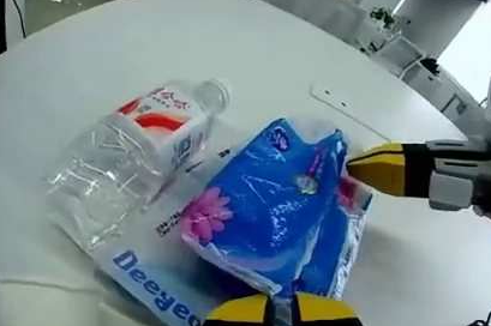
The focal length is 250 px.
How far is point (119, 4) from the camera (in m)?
0.33
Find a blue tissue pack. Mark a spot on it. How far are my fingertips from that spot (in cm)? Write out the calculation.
Where the fingertips would meet: pixel (278, 280), depth ≈ 12.4 cm
Blue tissue pack: pixel (277, 221), depth ≈ 14.1 cm
Ahead = object depth - fingertip depth = 14.1 - 12.4 = 1.7 cm
Right of the fingertips ≈ 0.0 cm
Down from the fingertips ≈ -2.9 cm
Straight-line distance = √(ahead² + right² + down²) = √(1.7² + 0.0² + (-2.9)²) = 3.4 cm
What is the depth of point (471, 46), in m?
2.73
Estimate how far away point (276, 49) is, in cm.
44.4
